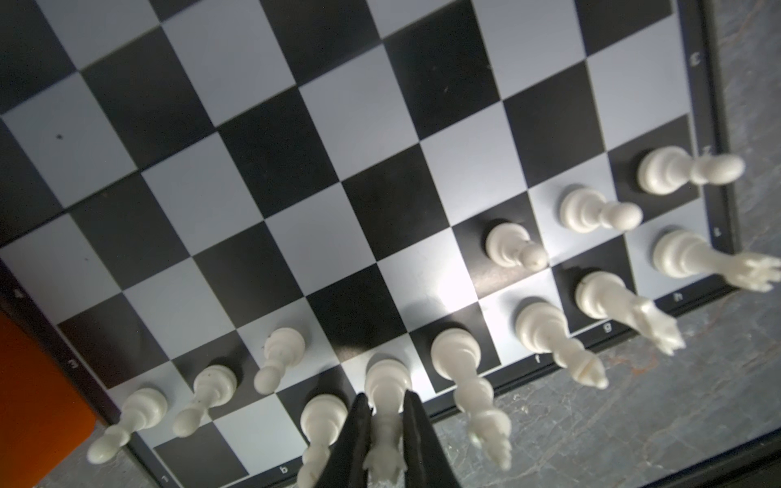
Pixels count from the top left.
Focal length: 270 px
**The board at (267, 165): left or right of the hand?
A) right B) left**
B)

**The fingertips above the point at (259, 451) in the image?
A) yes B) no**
A)

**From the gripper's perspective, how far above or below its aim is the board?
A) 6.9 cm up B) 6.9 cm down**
A)

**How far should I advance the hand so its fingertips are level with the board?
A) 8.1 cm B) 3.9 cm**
B)

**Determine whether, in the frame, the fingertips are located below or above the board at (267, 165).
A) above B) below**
B)

